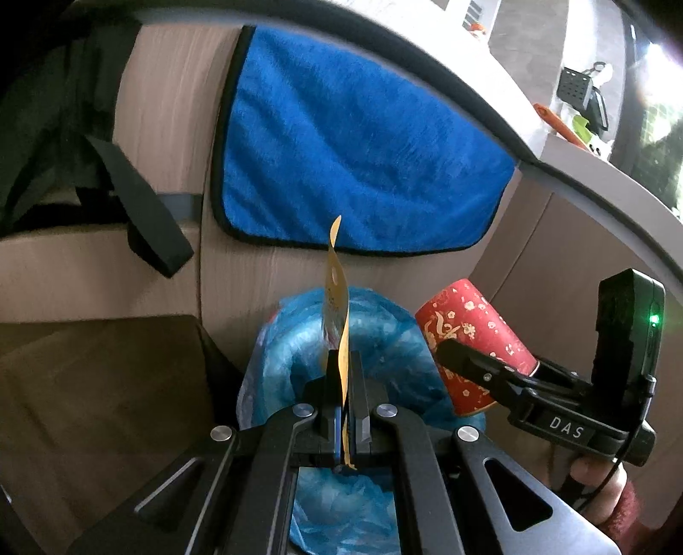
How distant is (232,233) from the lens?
0.19 metres

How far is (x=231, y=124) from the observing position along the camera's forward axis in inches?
5.20

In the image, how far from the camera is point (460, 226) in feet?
1.00

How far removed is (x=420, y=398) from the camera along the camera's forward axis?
10.78 inches

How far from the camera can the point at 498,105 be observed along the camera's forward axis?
191 mm

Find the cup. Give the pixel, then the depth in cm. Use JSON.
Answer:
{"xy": [470, 337], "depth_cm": 15.2}

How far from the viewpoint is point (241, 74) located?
0.11 meters

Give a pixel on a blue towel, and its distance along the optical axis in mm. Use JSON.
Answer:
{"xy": [354, 162], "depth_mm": 190}

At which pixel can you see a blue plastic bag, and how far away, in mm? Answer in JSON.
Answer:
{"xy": [376, 341], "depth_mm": 303}

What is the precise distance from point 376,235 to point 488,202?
185 mm

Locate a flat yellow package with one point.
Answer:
(336, 307)

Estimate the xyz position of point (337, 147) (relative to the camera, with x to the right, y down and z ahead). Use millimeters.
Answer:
(-4, -105, 175)

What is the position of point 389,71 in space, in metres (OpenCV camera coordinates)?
(0.038, -0.171, 0.152)

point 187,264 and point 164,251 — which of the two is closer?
point 164,251

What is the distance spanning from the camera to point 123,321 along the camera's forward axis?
183mm

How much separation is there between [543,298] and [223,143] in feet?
1.42

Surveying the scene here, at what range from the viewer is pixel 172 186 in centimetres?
14.9

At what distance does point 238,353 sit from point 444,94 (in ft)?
1.20

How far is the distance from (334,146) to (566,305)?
0.37 metres

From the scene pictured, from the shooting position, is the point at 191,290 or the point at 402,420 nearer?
the point at 402,420

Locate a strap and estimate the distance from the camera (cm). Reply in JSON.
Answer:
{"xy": [141, 209], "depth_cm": 12.3}

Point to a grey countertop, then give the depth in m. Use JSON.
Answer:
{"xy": [470, 85], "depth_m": 0.167}

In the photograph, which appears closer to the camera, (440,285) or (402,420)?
(402,420)
